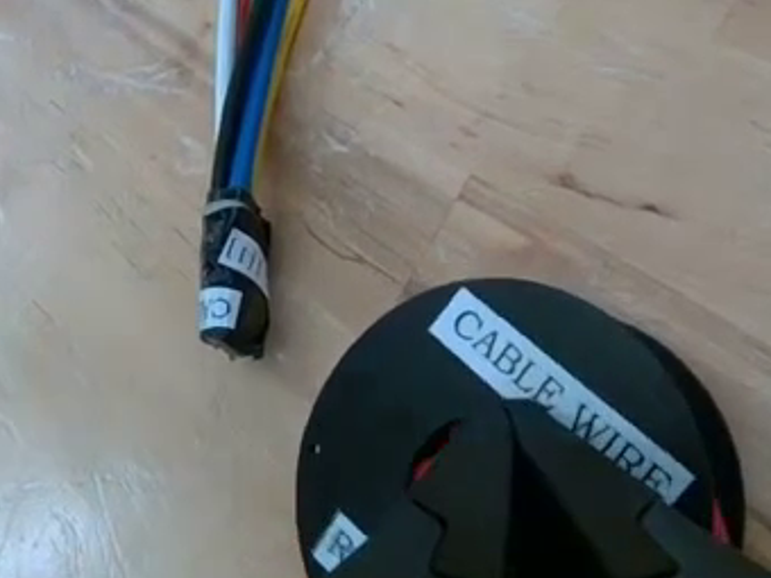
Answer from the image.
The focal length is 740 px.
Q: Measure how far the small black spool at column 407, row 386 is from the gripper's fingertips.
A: 18 millimeters
